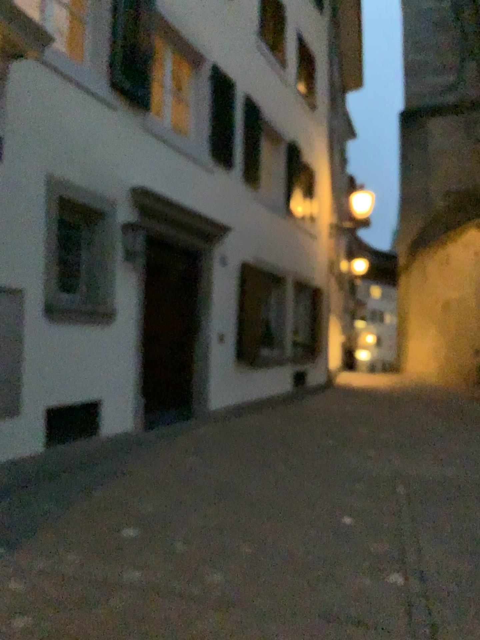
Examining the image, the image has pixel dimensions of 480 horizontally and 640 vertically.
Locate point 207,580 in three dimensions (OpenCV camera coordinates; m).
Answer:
(-0.17, 1.43, 2.93)

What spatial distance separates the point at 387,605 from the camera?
2768 millimetres

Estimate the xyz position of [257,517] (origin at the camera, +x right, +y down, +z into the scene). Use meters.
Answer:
(0.13, 1.46, 3.90)

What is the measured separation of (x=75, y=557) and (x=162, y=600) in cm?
70

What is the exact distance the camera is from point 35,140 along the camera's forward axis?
4500 millimetres

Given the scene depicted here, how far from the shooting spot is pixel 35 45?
310 centimetres

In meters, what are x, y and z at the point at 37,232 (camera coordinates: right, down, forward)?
(-1.68, -0.67, 4.54)

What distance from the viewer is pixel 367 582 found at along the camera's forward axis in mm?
2996

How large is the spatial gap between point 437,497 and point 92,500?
277cm

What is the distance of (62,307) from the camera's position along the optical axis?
4867 millimetres

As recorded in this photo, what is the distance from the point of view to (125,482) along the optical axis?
4504 millimetres

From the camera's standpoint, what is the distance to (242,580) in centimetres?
295

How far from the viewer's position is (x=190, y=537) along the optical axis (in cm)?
347

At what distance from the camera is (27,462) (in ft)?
14.9

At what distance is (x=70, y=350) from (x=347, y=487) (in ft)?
9.03
